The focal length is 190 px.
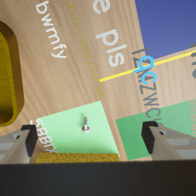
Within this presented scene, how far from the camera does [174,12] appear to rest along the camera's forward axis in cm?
16.8

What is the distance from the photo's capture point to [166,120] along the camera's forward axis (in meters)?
0.221

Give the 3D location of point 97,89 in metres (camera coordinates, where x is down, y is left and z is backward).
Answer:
(-0.009, 0.000, -0.200)

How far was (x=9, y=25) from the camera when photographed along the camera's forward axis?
0.167 meters

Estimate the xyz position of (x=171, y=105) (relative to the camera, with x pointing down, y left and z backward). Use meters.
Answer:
(0.008, -0.080, -0.212)

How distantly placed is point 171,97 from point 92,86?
8.5cm

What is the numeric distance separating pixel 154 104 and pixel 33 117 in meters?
0.137

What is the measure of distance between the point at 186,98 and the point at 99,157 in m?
0.120

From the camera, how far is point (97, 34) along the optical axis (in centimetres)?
17.4

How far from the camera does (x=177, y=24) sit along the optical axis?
0.173 meters

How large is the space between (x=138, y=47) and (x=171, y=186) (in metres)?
0.145

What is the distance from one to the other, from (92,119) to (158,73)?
0.087 m

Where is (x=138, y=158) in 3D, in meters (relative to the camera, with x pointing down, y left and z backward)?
(0.078, -0.053, -0.248)

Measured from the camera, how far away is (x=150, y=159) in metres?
0.249

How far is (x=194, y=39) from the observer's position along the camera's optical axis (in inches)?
7.07

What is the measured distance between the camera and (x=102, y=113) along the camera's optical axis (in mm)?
214

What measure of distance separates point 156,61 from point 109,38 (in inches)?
2.04

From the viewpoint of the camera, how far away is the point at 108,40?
0.177 m
